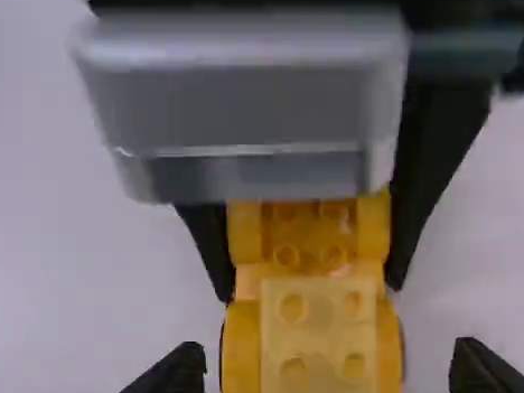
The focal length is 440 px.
> Going 1cm along the direction the fingers point: short of the pale block located at [318, 359] still?
yes
